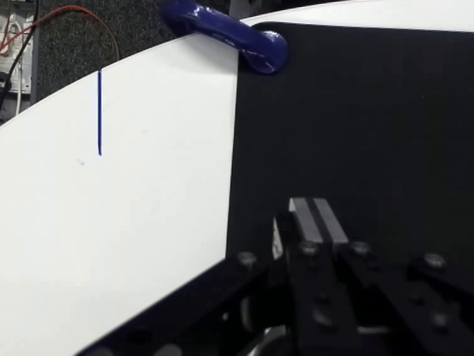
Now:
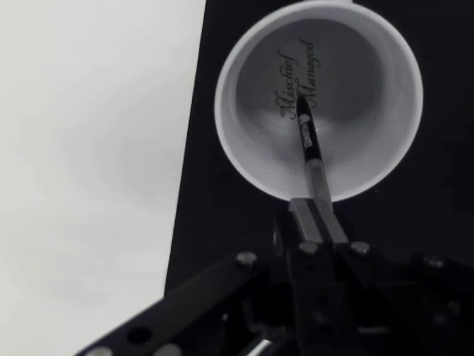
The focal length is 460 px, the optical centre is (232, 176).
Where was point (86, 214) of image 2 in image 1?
out of view
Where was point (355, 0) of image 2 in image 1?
hidden
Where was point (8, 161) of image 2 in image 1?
out of view
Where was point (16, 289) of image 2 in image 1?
out of view
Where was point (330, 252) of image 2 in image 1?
on the gripper
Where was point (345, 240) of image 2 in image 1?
on the gripper
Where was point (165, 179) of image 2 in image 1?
out of view
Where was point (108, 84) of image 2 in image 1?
hidden
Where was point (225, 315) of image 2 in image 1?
on the gripper
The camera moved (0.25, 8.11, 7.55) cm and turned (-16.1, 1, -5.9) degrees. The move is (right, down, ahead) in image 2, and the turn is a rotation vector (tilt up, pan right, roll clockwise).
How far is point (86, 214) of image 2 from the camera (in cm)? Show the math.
Match in image 1: out of view, so can't triangulate
Estimated depth ≈ 35.6 cm
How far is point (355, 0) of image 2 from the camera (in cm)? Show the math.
Match in image 1: hidden, so can't triangulate
Estimated depth ≈ 27.9 cm
